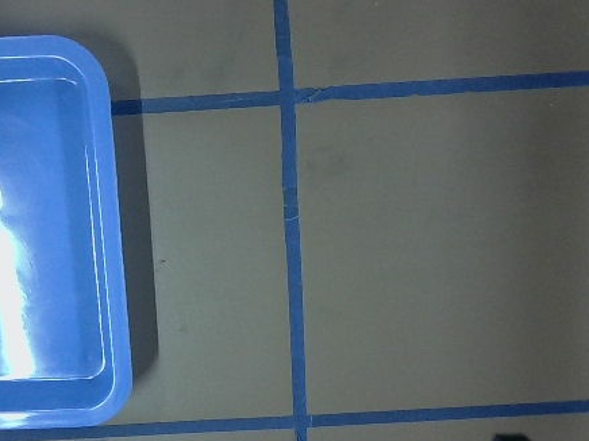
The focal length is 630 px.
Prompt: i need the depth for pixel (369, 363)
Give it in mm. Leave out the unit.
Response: 468

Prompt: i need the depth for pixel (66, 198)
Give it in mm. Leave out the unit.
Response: 429

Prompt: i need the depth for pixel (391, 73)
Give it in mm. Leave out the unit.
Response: 430

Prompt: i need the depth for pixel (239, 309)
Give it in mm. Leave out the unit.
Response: 454

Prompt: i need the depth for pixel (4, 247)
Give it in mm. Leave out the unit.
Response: 432

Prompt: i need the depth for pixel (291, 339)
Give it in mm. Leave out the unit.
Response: 461

